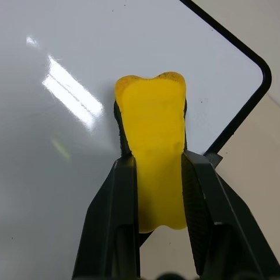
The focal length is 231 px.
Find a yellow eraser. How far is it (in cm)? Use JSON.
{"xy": [155, 151], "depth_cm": 9.8}
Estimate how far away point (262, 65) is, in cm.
14.4
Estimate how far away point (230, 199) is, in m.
0.07
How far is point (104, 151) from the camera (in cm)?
11.9
